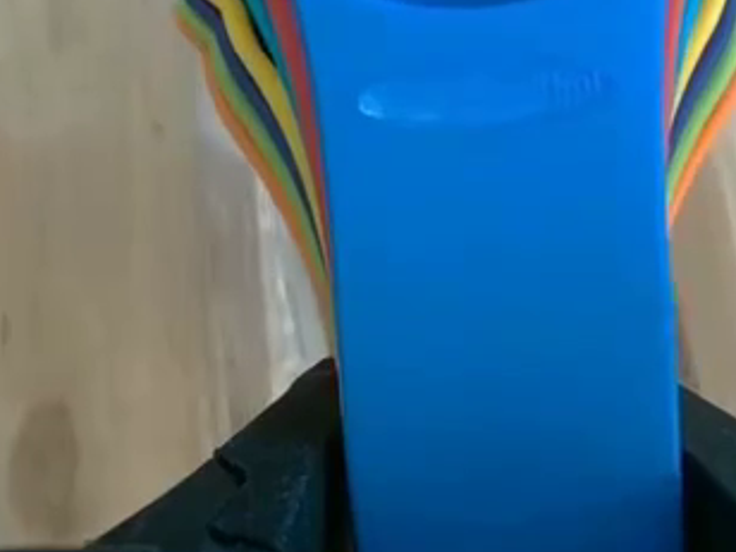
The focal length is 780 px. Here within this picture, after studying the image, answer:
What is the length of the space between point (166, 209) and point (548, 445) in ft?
0.474

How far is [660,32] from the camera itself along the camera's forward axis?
0.076 m

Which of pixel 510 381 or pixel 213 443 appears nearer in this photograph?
pixel 510 381

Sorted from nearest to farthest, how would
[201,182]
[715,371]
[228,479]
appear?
[228,479] < [715,371] < [201,182]

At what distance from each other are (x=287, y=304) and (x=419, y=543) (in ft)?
0.383

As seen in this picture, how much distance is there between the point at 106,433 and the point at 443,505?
0.134 m

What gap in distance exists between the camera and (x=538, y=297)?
74 millimetres

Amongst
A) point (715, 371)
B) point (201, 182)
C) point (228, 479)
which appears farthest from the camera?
point (201, 182)

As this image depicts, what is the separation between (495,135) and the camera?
0.249ft

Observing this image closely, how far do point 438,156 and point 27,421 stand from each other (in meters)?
0.153

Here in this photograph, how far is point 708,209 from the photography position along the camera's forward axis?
17.9 cm

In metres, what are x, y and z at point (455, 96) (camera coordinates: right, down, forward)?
(0.009, -0.018, 0.077)

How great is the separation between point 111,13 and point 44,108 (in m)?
0.031

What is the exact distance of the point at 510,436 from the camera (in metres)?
0.074

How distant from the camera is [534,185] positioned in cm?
7.5

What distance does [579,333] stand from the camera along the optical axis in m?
0.073

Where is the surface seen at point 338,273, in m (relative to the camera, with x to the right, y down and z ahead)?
(-0.003, 0.000, 0.078)

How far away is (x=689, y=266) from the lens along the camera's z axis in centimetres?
17.7

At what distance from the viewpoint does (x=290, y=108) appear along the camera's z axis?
0.088m

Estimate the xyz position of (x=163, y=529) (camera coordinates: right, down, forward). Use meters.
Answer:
(-0.016, 0.020, 0.061)

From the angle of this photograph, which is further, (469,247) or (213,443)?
(213,443)
